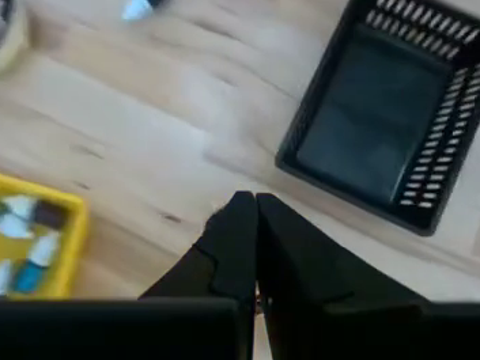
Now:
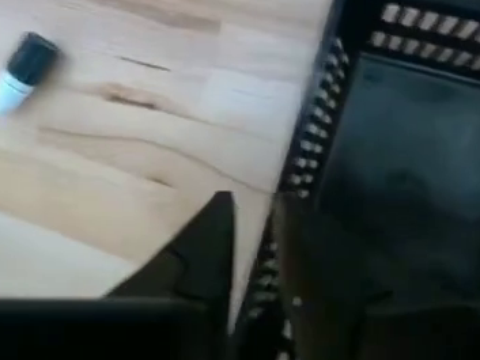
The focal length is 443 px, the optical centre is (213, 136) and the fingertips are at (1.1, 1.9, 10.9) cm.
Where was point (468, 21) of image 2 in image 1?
[419, 6]
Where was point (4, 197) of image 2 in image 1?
[113, 77]
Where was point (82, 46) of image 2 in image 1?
out of view
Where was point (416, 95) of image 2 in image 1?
[382, 53]
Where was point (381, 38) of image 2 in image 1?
[372, 15]
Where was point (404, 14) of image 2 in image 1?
out of view
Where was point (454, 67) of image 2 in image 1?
[406, 40]
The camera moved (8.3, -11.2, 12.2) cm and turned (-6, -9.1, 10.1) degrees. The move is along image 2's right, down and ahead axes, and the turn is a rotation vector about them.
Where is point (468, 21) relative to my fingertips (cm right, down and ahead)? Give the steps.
In image 1: (419, 6)
Lens distortion: small
With the camera's turn undone = (419, 6) rotated by (6, 9.1, -10.1) degrees = (489, -107)
Shift in y = -107 - 21 = -128 px
Pixels from centre = -107 - 136 = -243 px
Depth = (focal length × move down - pixels from centre × move ahead) / shift = (443 × (-11.2) - (-243) × 12.2) / (-128) = (-4961.6 - (-2964.6)) / (-128) = -1997 / (-128) = 15.6 cm
Right of the camera = (x - centre x) × depth / focal length = (468 - 213) × 15.6 / 443 = 9.0 cm
Down from the camera = (y - centre y) × depth / focal length = (21 - 136) × 15.6 / 443 = -4.0 cm
Offset = (right, down, depth) - fingertips = (9.0, -4.0, 15.6) - (1.1, 1.9, 10.9) = (7.9, -5.9, 4.7) cm
If I closed now, would that point be between the fingertips? no
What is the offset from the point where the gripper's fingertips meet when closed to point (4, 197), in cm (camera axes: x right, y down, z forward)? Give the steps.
In image 1: (113, 77)
Lens distortion: small
With the camera's turn undone = (113, 77) rotated by (6, 9.1, -10.1) degrees = (171, 44)
Shift in x = 171 - 4 = 167 px
Pixels from centre = 171 - 213 = -42 px
Depth = (focal length × move right - pixels from centre × move ahead) / shift = (443 × 8.3 - (-42) × 12.2) / 167 = (3676.9 - (-512.4)) / 167 = 4189.3 / 167 = 25.1 cm
Right of the camera = (x - centre x) × depth / focal length = (4 - 213) × 25.1 / 443 = -11.8 cm
Down from the camera = (y - centre y) × depth / focal length = (197 - 136) × 25.1 / 443 = 3.5 cm
Offset = (right, down, depth) - fingertips = (-11.8, 3.5, 25.1) - (1.1, 1.9, 10.9) = (-12.9, 1.6, 14.2) cm
If I closed now, would that point be between the fingertips? no
